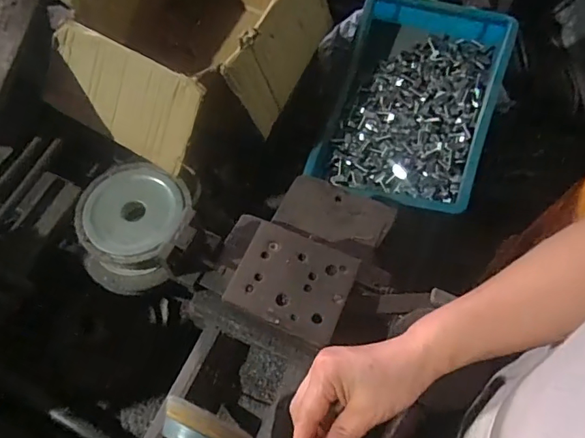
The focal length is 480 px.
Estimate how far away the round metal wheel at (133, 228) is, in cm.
68.6
